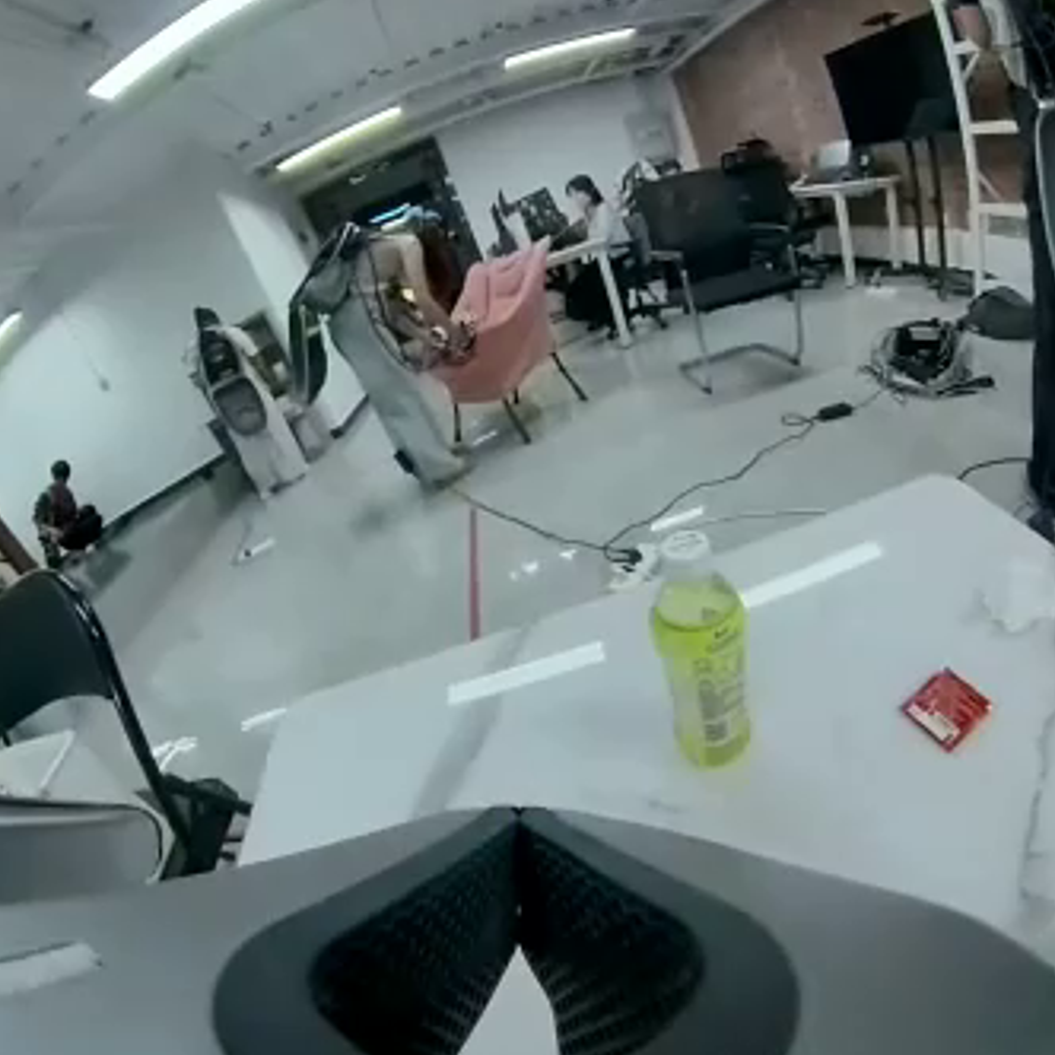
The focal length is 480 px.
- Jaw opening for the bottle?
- Probably around 5.6 cm.
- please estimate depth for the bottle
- Maybe 28.9 cm.
